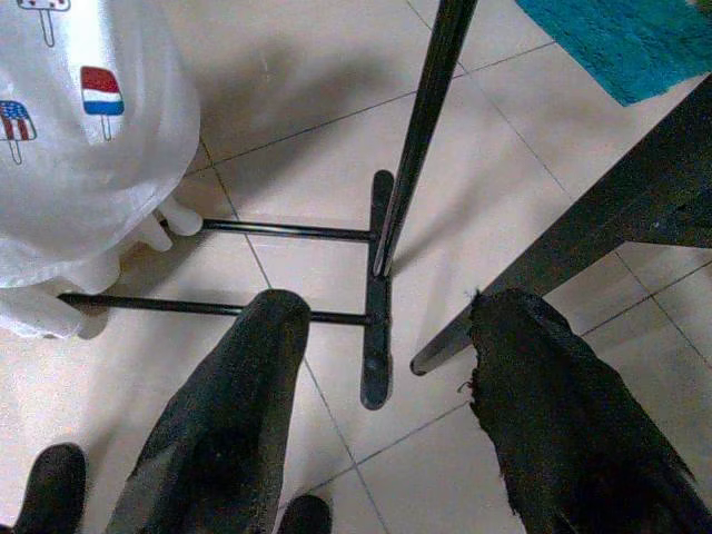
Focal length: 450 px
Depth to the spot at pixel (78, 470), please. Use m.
About 0.592m
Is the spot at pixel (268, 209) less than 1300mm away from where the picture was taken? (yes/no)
Yes
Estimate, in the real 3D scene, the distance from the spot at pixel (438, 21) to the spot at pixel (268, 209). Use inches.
About 19.5in
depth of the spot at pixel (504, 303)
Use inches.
About 3.7in
